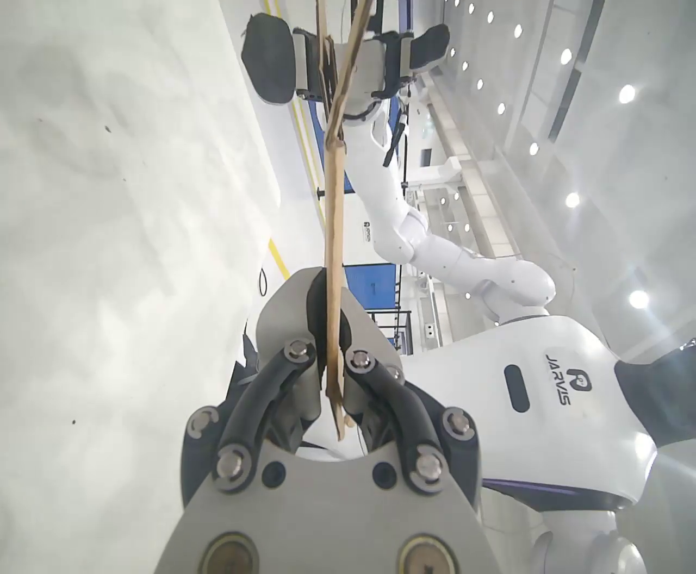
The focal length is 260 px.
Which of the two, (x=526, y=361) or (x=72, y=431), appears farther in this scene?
(x=526, y=361)

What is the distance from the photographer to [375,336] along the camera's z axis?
0.103 m

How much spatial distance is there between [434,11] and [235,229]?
781.3 cm

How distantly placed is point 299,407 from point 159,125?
1.159 ft

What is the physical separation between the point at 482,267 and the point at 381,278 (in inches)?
132.02

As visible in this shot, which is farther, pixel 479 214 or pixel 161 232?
pixel 479 214

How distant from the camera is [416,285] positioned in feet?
18.201

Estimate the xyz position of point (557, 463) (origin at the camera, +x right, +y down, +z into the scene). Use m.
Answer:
(0.294, 0.224, 0.315)

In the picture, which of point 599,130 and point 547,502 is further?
point 599,130

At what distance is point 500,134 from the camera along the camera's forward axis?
194.41 inches

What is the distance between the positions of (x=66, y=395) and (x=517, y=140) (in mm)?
6315

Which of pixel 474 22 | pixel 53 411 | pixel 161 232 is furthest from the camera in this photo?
pixel 474 22

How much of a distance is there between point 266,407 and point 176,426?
1.022 ft

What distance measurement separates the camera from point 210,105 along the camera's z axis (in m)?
0.376

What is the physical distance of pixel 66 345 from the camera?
19.1 centimetres

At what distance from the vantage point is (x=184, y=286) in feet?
1.072

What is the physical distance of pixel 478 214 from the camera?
17.525ft

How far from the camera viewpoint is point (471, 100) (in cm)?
556.5

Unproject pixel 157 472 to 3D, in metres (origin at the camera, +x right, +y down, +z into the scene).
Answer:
(-0.190, 0.196, 0.268)

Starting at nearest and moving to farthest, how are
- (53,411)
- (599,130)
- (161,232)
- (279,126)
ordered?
1. (53,411)
2. (161,232)
3. (279,126)
4. (599,130)

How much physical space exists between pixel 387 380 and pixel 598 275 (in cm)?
503.6

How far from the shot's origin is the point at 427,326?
204.74 inches

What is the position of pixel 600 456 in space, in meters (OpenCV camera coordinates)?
(0.344, 0.211, 0.299)
